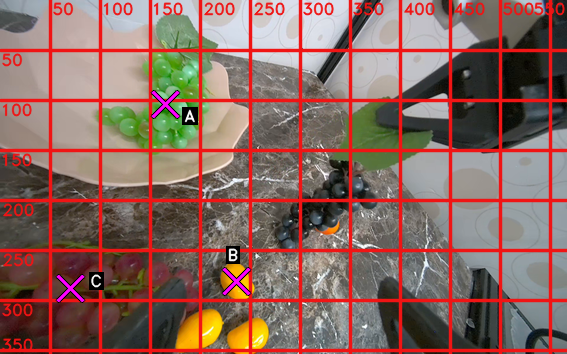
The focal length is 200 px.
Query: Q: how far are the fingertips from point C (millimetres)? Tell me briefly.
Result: I'd put it at 148 millimeters.
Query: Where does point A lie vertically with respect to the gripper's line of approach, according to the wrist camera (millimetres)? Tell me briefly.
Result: Offset is 56 millimeters up.
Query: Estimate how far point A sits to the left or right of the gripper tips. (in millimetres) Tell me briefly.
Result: My estimate is 127 millimeters to the left.
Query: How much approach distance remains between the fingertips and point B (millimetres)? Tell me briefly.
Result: Close to 75 millimeters.
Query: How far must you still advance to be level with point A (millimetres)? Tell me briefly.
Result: 174 millimeters in the pointing direction.
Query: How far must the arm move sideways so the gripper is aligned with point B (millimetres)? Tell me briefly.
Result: 44 millimeters to the left, roughly.
